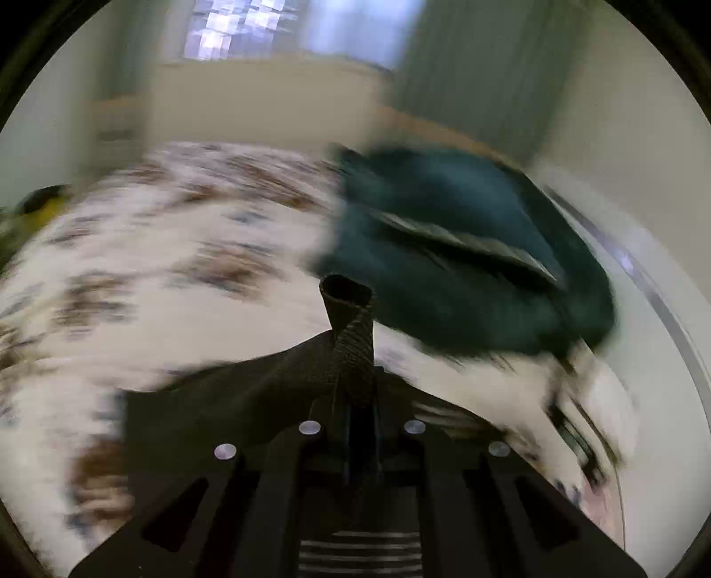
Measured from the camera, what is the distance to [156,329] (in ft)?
1.096

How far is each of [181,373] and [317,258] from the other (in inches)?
13.18

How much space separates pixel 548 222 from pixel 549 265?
347mm

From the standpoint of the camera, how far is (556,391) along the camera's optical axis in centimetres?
46.2

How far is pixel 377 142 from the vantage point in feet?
3.588

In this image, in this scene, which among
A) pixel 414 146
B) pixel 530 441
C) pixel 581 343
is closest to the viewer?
pixel 530 441

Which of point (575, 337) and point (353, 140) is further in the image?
point (353, 140)

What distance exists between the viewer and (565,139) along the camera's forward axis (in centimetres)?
80.2

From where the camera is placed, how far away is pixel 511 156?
1056mm

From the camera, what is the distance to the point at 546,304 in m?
0.423

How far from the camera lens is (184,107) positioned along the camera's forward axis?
920 millimetres

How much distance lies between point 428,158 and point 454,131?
26.41 inches

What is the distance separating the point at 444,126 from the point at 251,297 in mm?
1142

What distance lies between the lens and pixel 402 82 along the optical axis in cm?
88.4

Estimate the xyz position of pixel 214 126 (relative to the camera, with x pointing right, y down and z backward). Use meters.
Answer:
(-0.723, -0.868, -1.024)

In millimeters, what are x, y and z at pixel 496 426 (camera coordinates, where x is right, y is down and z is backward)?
(230, 212, -380)

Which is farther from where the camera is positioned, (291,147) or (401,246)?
(291,147)

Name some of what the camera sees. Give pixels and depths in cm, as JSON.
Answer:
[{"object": "heaped dark teal blanket", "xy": [467, 248], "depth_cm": 41.0}]
